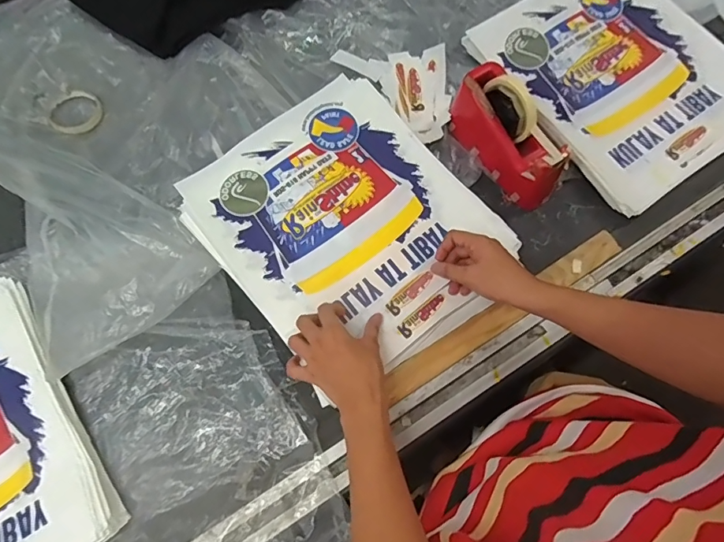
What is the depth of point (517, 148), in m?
0.628
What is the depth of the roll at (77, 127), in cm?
75.2
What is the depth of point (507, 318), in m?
0.608
